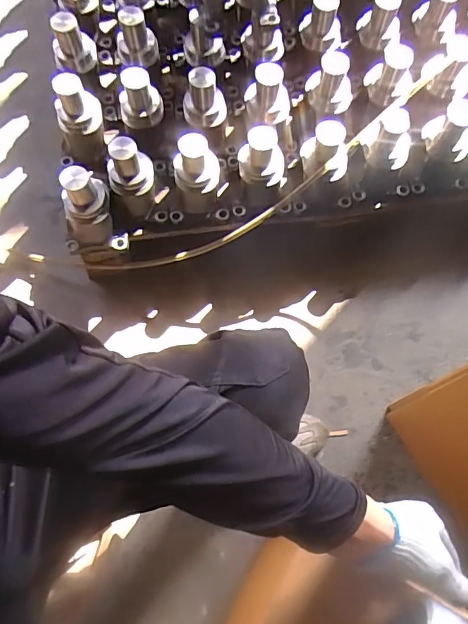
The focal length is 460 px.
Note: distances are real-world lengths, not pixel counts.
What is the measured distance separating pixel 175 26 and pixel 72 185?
0.56m

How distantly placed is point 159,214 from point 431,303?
1.912ft

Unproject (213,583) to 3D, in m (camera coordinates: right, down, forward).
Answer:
(-0.037, 0.489, 0.781)

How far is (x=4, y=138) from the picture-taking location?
1.18 metres

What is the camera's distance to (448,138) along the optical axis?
832mm

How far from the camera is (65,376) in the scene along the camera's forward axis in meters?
0.25

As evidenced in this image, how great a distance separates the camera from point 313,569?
483mm

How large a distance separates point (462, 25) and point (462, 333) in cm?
59.1

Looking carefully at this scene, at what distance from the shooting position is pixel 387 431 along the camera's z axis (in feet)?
2.87

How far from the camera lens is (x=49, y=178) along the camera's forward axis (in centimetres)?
114.5

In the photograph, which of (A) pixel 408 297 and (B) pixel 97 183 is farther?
(A) pixel 408 297

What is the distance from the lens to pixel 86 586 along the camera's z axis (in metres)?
0.77

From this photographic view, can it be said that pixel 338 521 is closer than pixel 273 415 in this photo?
Yes

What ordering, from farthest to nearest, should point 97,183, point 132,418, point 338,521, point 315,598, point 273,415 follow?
point 97,183 → point 315,598 → point 273,415 → point 338,521 → point 132,418

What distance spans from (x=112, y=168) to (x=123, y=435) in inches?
26.90

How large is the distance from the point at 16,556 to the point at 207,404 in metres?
0.30

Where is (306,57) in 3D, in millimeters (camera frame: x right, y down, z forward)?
(148, -508, 981)

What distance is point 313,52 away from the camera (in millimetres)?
962

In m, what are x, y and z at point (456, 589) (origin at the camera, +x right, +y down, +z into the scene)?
(0.207, 0.260, 0.399)

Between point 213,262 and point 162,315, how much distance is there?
170 millimetres

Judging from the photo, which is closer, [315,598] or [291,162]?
[315,598]

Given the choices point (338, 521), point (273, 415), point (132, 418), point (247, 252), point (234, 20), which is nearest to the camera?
point (132, 418)

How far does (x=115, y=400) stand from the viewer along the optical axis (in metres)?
0.27
